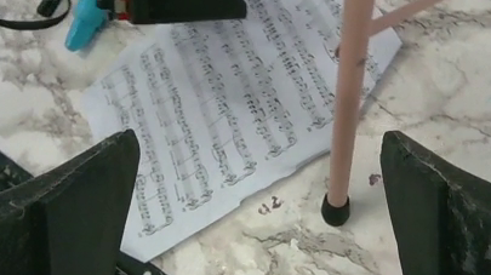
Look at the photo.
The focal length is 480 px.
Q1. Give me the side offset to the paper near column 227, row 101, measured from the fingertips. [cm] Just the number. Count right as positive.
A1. -3.5

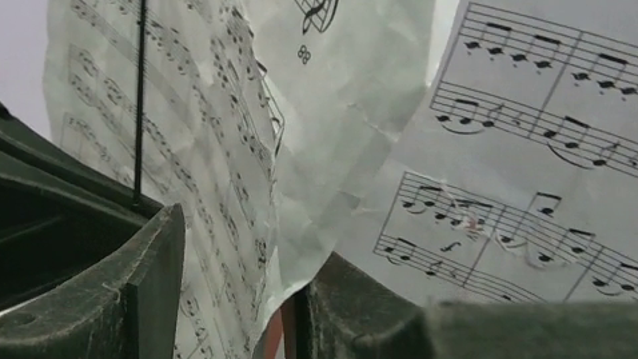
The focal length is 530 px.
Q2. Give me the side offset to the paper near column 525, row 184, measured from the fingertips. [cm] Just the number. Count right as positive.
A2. +6.6

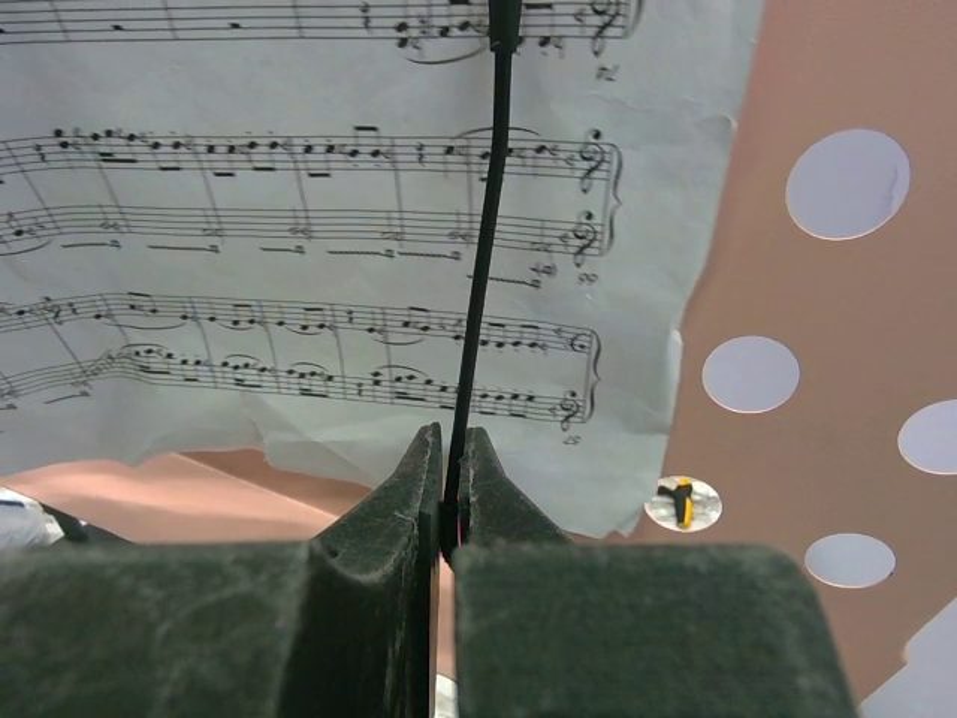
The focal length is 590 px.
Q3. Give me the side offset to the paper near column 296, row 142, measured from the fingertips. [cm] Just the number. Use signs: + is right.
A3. -3.6

